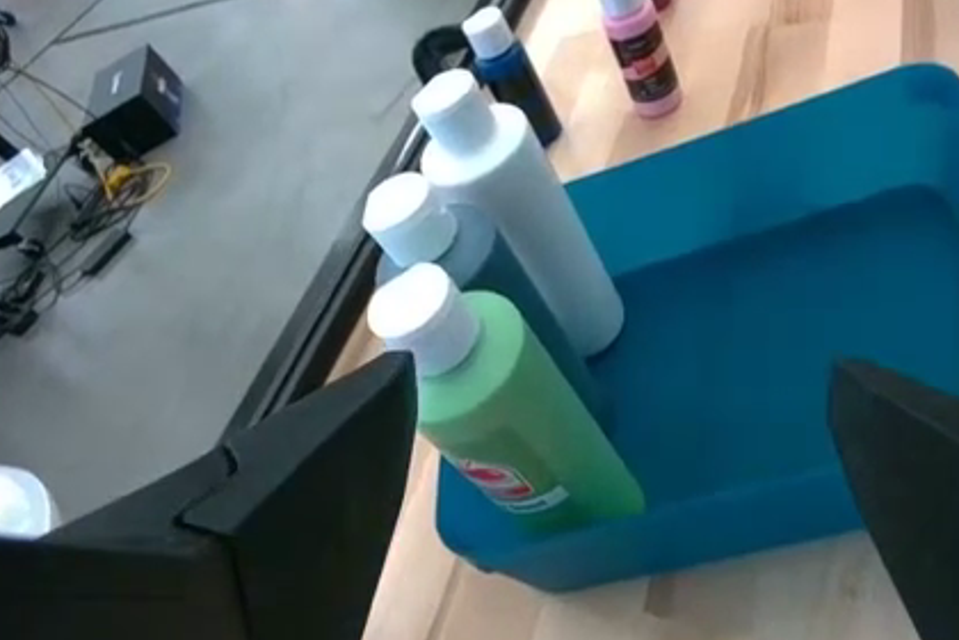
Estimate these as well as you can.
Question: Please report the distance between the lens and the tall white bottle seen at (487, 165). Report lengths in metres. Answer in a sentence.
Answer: The tall white bottle seen at (487, 165) has a depth from the camera of 0.30 m.

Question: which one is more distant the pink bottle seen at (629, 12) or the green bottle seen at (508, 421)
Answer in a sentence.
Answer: Of the pink bottle seen at (629, 12) and the green bottle seen at (508, 421), the one with the larger depth is the pink bottle.

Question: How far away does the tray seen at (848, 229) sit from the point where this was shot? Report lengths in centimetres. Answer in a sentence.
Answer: Measured from the camera, the tray seen at (848, 229) is 38 cm away.

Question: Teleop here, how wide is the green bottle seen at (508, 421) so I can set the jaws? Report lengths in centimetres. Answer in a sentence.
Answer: Edge to edge, the green bottle seen at (508, 421) spans 5 cm.

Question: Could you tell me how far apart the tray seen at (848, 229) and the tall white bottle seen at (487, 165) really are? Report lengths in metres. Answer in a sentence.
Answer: The direct distance between the tray seen at (848, 229) and the tall white bottle seen at (487, 165) works out to 0.20 m.

